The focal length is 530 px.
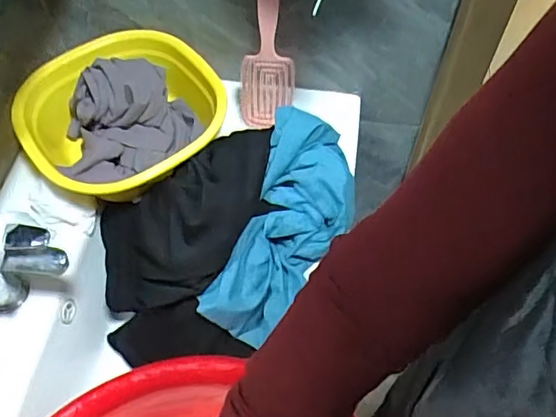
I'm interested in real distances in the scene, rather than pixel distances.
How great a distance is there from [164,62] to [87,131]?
0.529 ft

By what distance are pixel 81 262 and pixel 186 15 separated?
0.376 meters

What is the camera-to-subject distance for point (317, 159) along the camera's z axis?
64.7cm

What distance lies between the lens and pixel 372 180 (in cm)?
99.8

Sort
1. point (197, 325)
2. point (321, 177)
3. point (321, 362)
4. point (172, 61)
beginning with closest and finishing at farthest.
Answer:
point (321, 362)
point (321, 177)
point (197, 325)
point (172, 61)

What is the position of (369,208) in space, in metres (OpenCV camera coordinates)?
(0.185, -0.001, 1.066)

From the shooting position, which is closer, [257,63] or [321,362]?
[321,362]

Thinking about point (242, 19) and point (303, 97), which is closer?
point (242, 19)

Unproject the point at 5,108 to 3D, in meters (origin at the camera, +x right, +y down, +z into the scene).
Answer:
(-0.364, -0.134, 0.706)

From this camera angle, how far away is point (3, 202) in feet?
2.361

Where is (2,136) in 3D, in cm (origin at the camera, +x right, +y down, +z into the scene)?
(-37.4, -9.8, 71.8)

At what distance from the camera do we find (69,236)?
0.717 m

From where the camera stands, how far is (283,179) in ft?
2.166

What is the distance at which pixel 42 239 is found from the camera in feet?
1.789

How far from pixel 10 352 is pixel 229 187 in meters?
0.314

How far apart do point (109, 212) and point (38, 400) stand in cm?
26.5

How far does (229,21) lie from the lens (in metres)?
0.757

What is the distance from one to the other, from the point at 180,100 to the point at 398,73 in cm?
33.2

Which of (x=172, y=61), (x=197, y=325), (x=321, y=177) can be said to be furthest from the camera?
(x=172, y=61)

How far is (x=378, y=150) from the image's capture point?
91.5cm

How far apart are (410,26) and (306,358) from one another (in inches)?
20.57

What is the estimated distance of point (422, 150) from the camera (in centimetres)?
90.5

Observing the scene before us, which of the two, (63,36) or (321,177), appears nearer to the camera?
(321,177)
